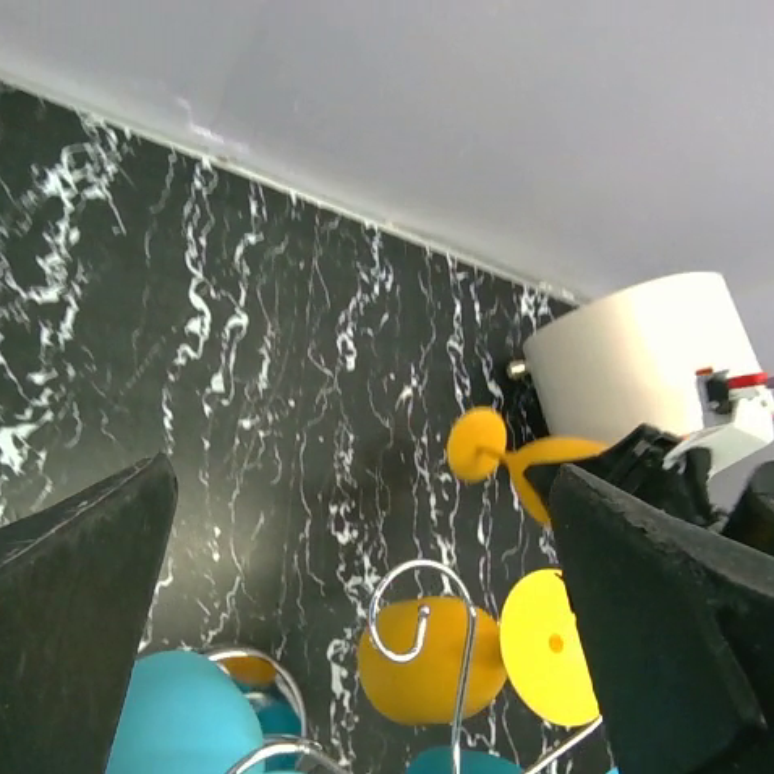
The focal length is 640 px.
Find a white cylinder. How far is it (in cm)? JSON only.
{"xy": [614, 365], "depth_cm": 66.9}
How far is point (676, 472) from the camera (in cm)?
41.1
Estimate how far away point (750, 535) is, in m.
0.327
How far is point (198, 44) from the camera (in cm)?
59.5
